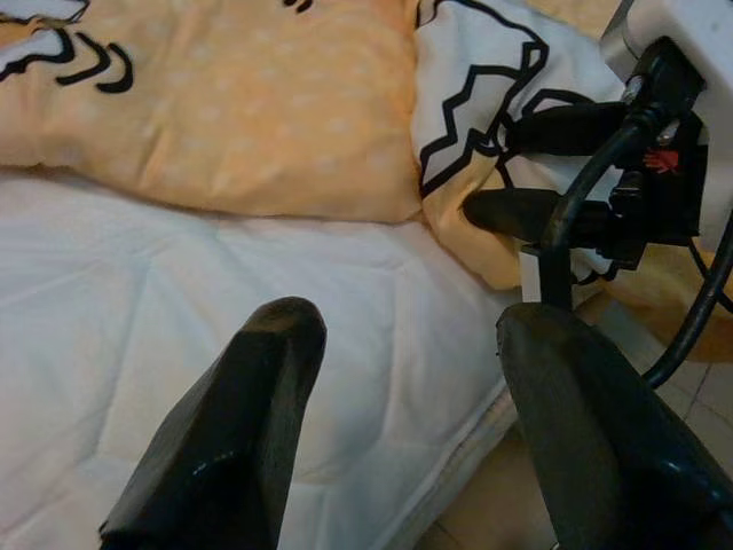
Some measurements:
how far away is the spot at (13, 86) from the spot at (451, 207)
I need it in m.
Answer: 0.221 meters.
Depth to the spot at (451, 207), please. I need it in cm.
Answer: 24.3 centimeters.
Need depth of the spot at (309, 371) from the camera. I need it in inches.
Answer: 3.7 inches.
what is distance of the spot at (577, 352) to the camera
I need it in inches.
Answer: 2.9 inches.
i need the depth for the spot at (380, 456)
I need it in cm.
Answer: 21.8 centimeters.
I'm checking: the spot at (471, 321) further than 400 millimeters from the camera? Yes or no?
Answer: No.
